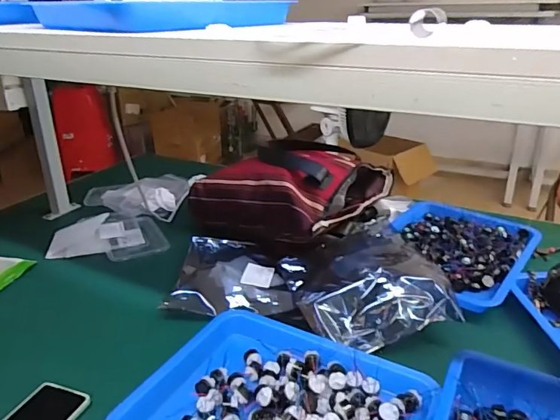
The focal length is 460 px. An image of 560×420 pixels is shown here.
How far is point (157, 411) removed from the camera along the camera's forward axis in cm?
54.4

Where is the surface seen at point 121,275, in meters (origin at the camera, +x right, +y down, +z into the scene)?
(-0.292, 0.118, 0.856)

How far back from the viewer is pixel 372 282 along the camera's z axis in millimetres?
707

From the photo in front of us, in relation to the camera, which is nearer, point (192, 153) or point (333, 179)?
point (333, 179)

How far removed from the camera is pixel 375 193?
101.2 cm

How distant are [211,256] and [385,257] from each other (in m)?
0.315

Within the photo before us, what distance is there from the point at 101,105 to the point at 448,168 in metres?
1.984

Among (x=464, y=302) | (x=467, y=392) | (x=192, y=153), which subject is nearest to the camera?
(x=467, y=392)

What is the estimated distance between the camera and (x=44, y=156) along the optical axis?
0.936 m

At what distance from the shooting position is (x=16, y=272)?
0.772m

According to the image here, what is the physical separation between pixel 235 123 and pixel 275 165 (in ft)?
6.719

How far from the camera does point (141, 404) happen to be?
53.8cm

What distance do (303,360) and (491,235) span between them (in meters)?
0.500

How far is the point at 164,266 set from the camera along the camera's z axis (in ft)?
2.852

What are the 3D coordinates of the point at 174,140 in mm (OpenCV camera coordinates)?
(-613, -410, 2653)

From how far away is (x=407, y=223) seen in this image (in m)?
0.926

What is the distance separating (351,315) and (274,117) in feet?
7.469

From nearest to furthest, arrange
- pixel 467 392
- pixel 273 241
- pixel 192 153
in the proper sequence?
1. pixel 467 392
2. pixel 273 241
3. pixel 192 153

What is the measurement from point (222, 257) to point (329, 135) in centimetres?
52.4

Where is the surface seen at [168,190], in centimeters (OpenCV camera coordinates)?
(-25.9, -4.9, 106.7)

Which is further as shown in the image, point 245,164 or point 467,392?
point 245,164

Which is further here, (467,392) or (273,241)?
(273,241)

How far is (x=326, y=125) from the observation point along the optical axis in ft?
4.082
